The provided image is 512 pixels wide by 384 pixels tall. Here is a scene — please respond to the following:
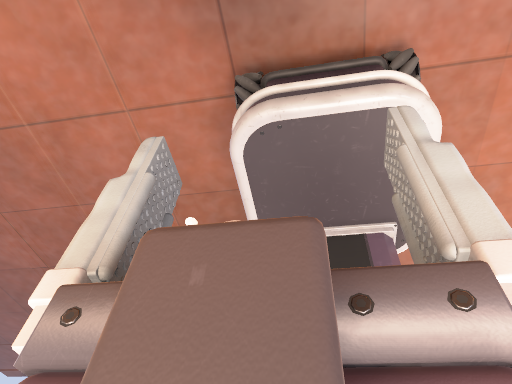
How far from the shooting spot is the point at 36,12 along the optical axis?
0.768m

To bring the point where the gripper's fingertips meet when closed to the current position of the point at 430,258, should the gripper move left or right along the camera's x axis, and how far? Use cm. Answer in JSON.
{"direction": "right", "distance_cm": 4.3}

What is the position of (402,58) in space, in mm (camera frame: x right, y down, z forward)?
(296, -269, 706)

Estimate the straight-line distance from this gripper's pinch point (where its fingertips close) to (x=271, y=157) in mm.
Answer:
529

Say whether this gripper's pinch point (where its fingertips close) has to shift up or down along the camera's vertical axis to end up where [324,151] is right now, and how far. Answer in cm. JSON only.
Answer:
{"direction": "up", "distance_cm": 5.8}

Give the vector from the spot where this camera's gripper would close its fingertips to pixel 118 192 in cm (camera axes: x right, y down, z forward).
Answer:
(-5.8, 1.9, -3.2)

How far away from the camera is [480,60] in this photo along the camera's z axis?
77.9 cm

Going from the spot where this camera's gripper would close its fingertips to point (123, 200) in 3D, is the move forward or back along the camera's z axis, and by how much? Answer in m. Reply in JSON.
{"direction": "back", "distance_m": 0.034}

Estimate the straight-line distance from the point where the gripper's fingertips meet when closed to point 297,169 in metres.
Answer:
0.547

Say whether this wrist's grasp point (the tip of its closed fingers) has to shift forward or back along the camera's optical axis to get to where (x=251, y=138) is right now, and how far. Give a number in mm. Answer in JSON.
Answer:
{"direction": "forward", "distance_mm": 501}

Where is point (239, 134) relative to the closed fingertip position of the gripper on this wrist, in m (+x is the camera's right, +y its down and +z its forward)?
(-0.040, -0.089, 0.502)

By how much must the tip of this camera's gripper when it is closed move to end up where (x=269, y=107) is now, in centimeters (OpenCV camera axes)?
(1.6, -13.2, 46.9)

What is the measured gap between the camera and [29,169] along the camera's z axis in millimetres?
1062

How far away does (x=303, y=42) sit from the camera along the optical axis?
0.776 metres

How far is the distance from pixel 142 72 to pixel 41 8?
0.782ft

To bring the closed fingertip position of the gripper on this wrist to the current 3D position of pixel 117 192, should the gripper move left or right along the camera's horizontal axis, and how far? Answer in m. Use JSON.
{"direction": "left", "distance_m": 0.058}

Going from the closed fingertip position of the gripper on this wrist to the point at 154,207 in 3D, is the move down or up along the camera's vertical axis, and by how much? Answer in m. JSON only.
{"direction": "down", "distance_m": 0.025}

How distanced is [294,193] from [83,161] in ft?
2.178

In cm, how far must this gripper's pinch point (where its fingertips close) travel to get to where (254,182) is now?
57.0

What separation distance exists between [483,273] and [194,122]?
90.3cm
